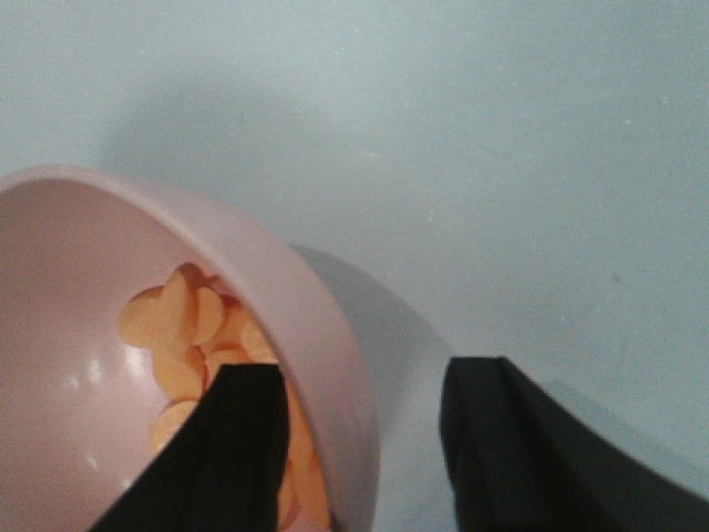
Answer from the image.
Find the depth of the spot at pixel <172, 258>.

about 17.7 centimeters

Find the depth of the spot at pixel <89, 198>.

about 14.2 centimeters

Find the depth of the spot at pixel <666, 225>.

about 12.3 centimeters

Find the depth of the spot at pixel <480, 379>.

about 10.6 centimeters

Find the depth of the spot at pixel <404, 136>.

about 14.6 centimeters

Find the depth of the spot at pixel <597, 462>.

about 7.6 centimeters

